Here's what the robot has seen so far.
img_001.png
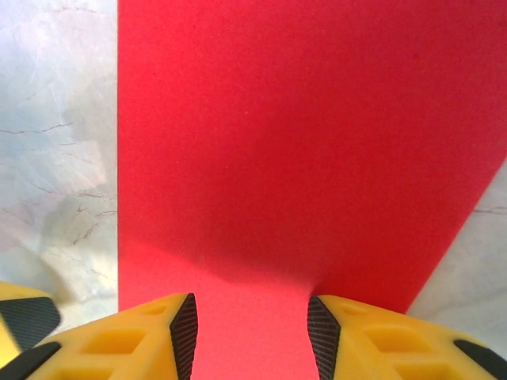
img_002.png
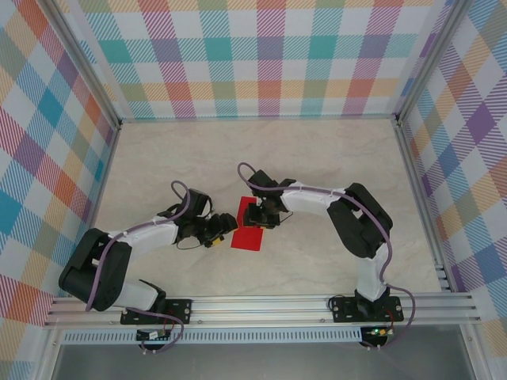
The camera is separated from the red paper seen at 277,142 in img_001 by 7.7 centimeters.
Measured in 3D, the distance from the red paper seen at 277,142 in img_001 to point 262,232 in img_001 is 2.7 centimeters.
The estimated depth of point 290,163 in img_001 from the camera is 7.8 centimeters.
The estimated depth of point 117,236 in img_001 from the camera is 11.6 centimeters.
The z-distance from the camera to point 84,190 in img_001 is 11.4 centimeters.
